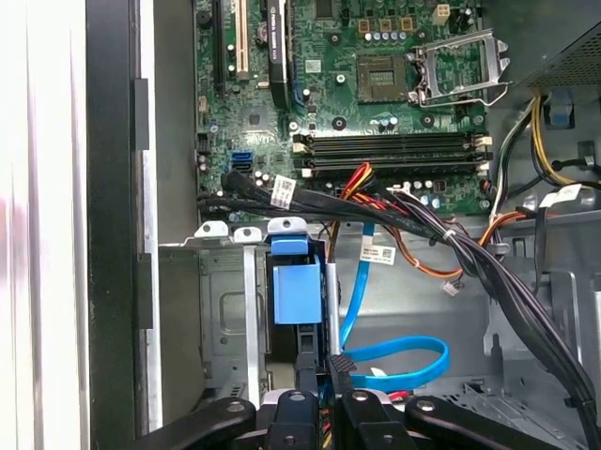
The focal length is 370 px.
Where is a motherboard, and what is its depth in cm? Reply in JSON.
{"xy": [307, 83], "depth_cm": 31.7}
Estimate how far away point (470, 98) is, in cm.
30.6
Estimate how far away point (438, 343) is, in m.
0.194
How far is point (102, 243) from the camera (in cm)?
15.2
